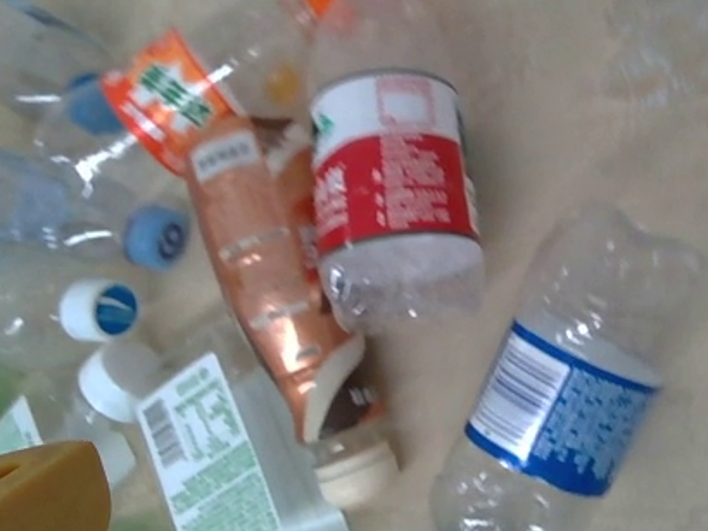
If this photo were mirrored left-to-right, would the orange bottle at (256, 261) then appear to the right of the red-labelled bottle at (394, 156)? Yes.
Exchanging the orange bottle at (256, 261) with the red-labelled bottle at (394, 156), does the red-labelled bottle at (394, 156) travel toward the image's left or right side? Left.
